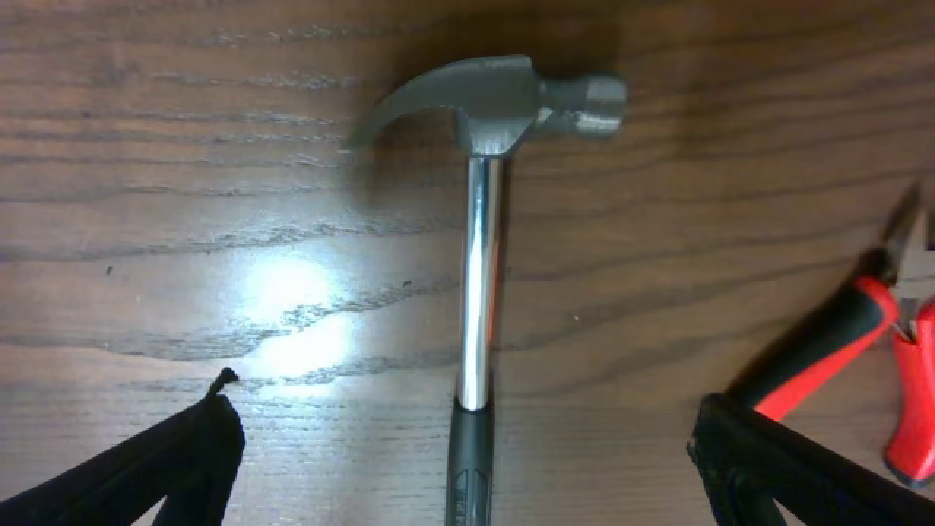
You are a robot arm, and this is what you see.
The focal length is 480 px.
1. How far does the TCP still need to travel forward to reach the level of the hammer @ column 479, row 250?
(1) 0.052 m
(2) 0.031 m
1
